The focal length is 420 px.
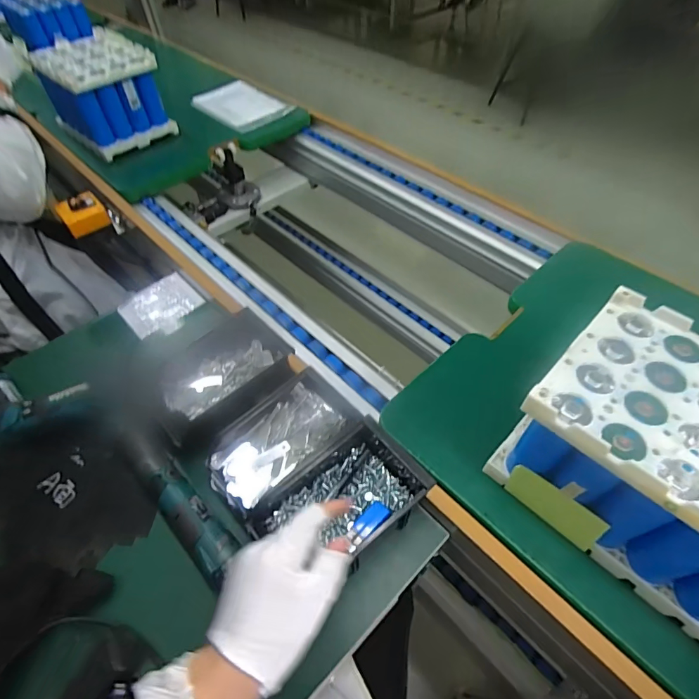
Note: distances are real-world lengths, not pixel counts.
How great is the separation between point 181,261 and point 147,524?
16.42 inches

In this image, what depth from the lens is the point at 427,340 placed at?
3.632 ft

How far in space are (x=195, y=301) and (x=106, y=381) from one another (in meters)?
0.205

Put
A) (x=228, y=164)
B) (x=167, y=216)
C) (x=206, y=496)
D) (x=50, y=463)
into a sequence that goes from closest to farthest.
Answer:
1. (x=206, y=496)
2. (x=50, y=463)
3. (x=167, y=216)
4. (x=228, y=164)

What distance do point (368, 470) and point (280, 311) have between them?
0.980 feet

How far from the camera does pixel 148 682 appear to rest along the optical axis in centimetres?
28.5

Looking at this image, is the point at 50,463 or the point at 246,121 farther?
the point at 246,121

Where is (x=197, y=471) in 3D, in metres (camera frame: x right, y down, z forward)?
(-0.175, 0.141, 0.484)

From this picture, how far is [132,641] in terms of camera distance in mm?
296

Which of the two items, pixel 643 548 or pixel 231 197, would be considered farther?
pixel 231 197

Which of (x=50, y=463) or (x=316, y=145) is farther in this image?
(x=316, y=145)

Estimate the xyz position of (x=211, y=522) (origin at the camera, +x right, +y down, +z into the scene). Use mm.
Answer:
(-146, 182, 443)

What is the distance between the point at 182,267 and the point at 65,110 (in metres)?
0.560

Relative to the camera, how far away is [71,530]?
1.571ft

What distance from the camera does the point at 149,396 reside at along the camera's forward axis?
532 mm

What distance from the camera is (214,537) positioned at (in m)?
0.431

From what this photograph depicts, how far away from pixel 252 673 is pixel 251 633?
23 millimetres

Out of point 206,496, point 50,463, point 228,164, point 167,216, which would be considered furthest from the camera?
point 228,164

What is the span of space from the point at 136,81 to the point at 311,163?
391 mm

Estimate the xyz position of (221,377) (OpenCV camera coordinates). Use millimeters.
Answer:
(-172, 38, 566)

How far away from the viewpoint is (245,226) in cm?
103.1

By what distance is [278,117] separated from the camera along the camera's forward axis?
100.2 centimetres

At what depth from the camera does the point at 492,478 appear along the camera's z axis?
0.455 m
